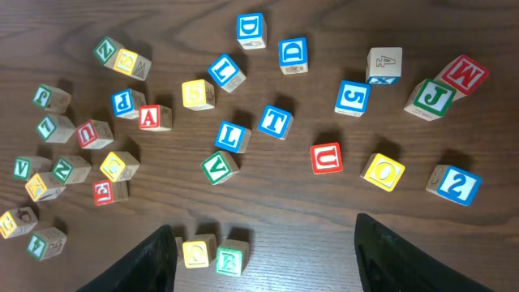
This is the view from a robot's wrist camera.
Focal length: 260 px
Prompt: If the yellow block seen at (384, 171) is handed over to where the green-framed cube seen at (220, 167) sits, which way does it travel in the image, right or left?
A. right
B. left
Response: B

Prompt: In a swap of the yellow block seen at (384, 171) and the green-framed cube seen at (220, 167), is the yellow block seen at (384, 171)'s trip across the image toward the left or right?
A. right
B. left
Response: B

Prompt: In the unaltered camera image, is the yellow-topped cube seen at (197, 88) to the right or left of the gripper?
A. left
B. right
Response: A

